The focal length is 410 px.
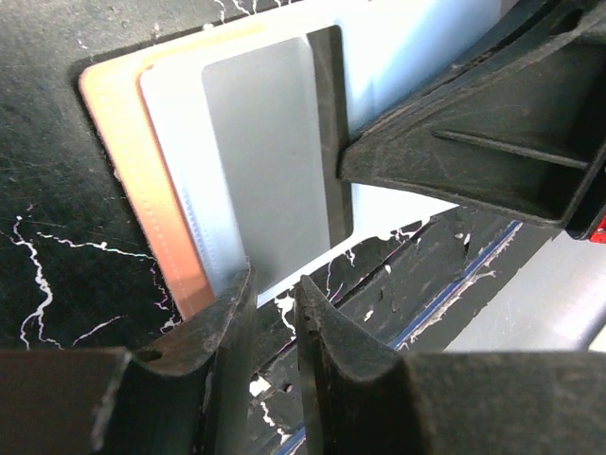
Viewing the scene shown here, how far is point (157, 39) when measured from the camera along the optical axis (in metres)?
0.111

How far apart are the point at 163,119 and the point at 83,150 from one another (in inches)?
0.92

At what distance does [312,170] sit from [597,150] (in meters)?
0.092

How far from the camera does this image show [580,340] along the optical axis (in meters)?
0.604

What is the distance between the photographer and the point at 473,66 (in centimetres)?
14.3

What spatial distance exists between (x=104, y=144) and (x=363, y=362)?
9.0cm

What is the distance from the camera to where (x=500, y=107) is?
0.140m

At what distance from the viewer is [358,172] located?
6.15 inches

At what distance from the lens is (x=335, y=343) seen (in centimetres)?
8.3

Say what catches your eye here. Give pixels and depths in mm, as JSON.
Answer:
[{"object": "silver-grey credit card", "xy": [274, 161], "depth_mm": 142}]

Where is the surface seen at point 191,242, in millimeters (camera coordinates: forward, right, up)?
(137, -38, -5)

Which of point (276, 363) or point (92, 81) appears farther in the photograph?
point (276, 363)

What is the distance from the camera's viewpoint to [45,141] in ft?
0.337

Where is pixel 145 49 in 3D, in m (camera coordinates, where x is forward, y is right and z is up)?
(0.109, -0.043, 0.048)

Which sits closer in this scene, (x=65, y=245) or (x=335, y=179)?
(x=65, y=245)

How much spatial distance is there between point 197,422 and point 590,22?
0.138 m

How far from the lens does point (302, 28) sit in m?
0.132

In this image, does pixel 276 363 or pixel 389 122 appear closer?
pixel 389 122
